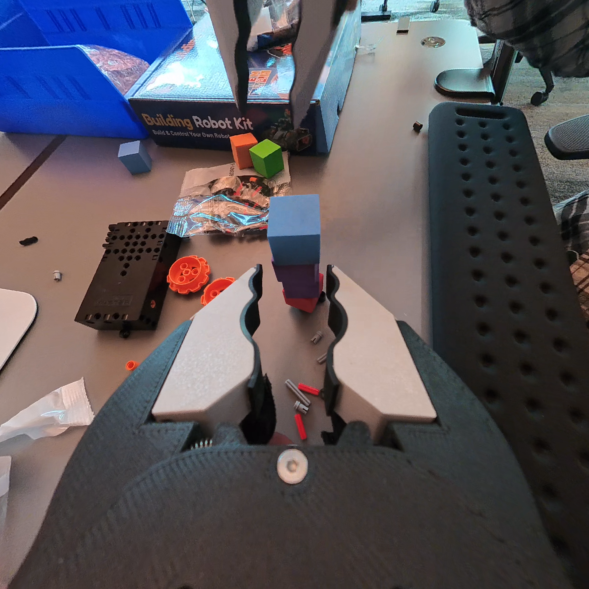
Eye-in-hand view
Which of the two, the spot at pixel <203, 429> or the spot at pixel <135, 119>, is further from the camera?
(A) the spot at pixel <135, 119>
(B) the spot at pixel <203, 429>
A
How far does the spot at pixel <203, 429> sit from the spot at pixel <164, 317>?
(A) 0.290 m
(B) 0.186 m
B
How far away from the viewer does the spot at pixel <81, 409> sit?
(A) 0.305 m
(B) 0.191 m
B
